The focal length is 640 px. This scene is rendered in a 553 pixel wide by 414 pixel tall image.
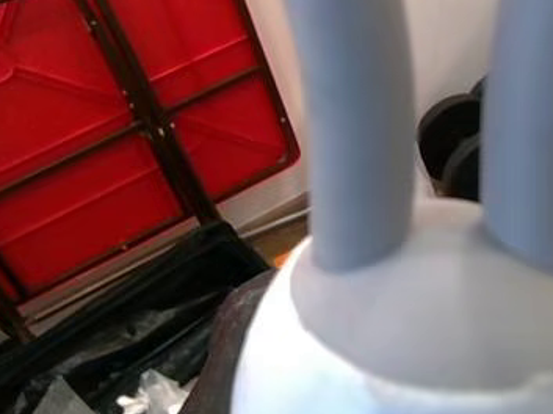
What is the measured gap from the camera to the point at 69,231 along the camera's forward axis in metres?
1.233

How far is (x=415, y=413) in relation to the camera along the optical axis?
67 millimetres

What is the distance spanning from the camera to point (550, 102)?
0.066m

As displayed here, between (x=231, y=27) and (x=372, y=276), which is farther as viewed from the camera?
(x=231, y=27)

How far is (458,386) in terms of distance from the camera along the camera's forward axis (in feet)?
0.217

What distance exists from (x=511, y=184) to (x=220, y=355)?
5.1 cm

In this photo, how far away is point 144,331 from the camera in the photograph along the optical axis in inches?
38.83

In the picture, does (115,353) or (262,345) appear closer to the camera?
(262,345)

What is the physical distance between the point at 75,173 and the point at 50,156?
5.6cm

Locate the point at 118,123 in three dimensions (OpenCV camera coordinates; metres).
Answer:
(-0.289, -0.156, 1.167)

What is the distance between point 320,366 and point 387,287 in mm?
11

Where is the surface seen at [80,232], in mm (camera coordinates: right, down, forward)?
(-373, 47, 1242)

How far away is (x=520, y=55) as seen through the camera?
65 mm

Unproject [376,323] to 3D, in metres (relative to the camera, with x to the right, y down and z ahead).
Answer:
(0.011, 0.012, 0.070)

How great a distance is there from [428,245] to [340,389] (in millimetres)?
19

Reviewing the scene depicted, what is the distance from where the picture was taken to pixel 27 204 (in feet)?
3.872

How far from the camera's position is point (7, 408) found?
3.185ft

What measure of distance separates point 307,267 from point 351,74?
0.083 feet

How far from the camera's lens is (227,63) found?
1.181m

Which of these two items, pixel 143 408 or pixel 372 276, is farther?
pixel 143 408
